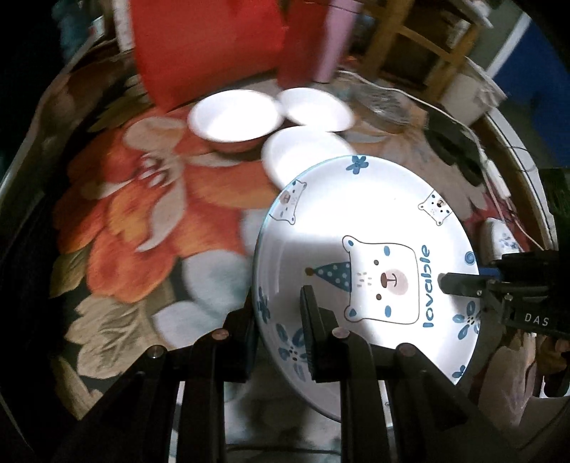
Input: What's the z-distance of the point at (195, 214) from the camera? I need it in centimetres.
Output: It's 23.2 centimetres away.
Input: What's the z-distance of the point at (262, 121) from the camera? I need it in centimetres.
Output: Looks like 26.0 centimetres.
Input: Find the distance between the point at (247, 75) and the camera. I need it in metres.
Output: 0.327 metres.
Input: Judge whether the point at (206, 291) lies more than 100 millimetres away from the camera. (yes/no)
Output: yes
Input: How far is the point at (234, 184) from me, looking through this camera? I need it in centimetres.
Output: Roughly 25.6 centimetres.
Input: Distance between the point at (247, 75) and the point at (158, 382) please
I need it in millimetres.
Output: approx 446 millimetres
